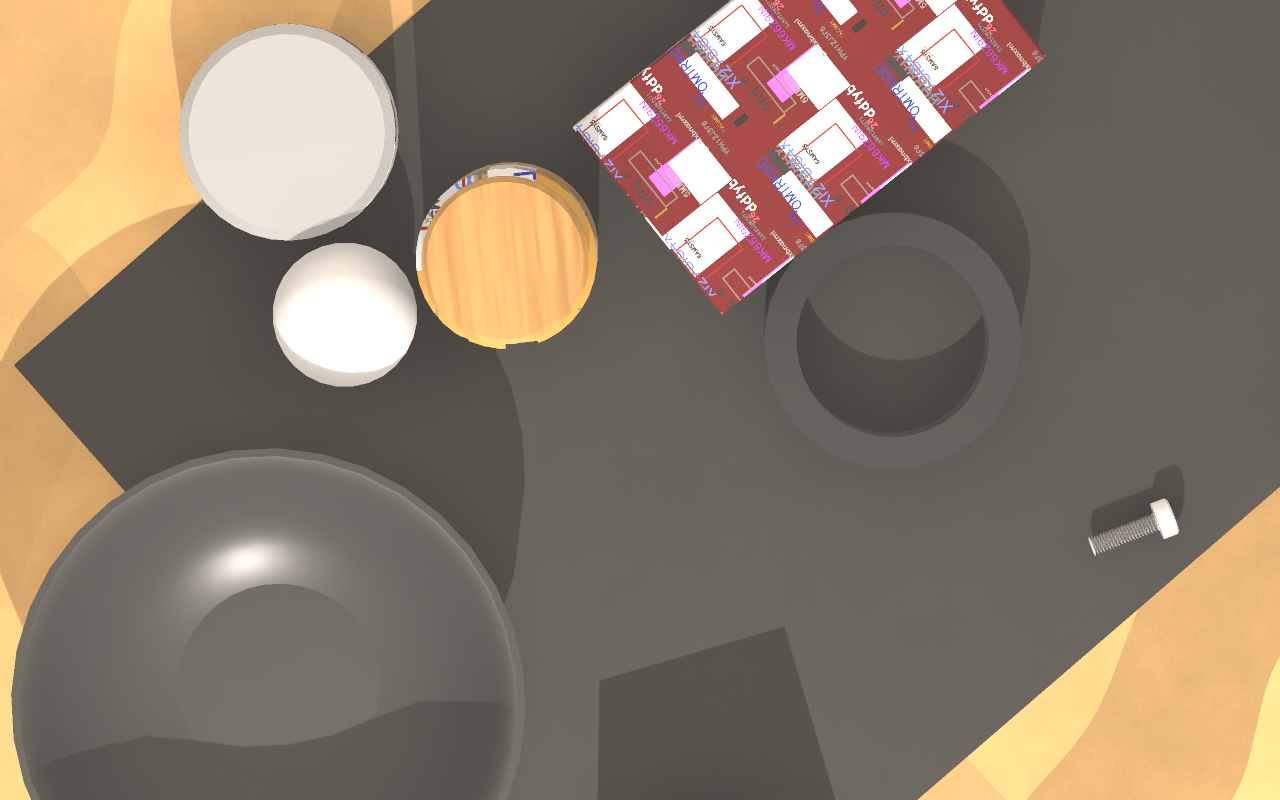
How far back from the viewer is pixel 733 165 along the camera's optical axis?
2.218m

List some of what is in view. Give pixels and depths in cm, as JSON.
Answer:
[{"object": "box", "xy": [794, 121], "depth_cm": 221.7}, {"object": "jar", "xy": [507, 255], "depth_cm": 215.8}]

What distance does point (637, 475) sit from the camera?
2288mm

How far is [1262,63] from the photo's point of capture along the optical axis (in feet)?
7.471

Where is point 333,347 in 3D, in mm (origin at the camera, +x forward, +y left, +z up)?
(2230, 119, 20)

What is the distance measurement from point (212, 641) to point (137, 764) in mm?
57

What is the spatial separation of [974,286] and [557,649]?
222 millimetres

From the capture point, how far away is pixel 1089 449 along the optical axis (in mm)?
2287

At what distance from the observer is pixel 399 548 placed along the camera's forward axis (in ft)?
7.433

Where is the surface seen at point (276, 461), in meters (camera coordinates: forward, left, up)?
(2.232, 0.142, -0.024)

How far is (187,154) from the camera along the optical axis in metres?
2.246

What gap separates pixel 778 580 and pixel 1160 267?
0.646 feet

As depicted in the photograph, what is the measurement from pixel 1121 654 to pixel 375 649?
0.298m

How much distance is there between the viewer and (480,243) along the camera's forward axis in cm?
215.8

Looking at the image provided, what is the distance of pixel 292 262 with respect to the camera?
7.487 ft
